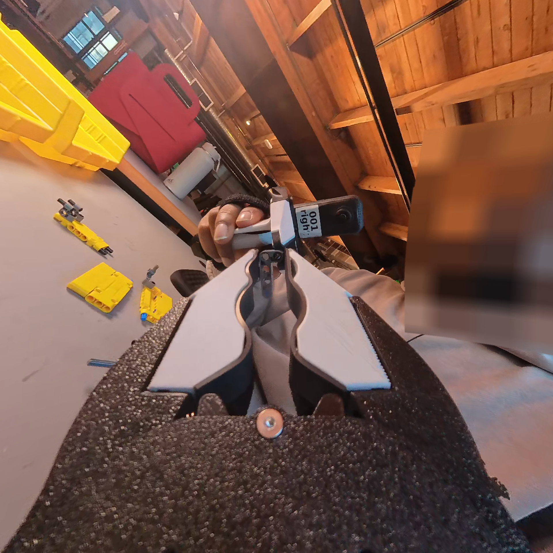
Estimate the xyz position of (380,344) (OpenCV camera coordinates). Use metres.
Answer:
(0.034, 0.022, 0.076)

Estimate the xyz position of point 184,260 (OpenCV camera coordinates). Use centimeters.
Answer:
(-22.4, -3.9, 56.8)

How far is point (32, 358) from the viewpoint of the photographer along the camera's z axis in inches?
5.52

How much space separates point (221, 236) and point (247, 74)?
4.475 meters

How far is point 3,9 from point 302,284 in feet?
12.996

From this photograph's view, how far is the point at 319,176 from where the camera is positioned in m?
4.436

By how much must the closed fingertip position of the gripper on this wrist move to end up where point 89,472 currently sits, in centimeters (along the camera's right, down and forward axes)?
(-3.9, 5.5, -10.5)

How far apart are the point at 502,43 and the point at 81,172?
3.162 meters

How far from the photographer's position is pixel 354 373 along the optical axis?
6.7cm

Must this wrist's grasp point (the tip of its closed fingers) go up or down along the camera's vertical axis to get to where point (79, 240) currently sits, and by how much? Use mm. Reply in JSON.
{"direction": "up", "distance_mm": 28}

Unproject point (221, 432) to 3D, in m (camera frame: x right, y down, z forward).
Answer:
(-0.012, 0.034, 0.050)

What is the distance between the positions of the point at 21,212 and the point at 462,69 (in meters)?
3.450

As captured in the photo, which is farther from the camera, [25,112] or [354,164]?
[354,164]

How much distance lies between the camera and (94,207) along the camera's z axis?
0.380 metres

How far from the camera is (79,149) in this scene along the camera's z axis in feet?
1.262

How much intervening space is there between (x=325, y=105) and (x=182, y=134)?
3.757m

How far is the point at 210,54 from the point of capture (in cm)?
489.4

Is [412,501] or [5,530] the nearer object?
[412,501]

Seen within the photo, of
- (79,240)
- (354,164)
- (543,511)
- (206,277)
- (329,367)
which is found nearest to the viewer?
(329,367)

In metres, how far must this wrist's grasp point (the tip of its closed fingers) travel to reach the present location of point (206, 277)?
0.392

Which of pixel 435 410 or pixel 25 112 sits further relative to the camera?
pixel 25 112

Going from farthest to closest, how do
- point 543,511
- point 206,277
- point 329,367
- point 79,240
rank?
point 206,277, point 79,240, point 543,511, point 329,367

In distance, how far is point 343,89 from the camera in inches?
134.63

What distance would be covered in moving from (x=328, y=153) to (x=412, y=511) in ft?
15.340

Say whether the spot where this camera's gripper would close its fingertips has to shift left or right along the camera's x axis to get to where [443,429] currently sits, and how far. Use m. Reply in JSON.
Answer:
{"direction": "right", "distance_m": 0.039}

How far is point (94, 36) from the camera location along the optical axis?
3.641 m

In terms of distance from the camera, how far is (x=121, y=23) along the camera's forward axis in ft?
13.368
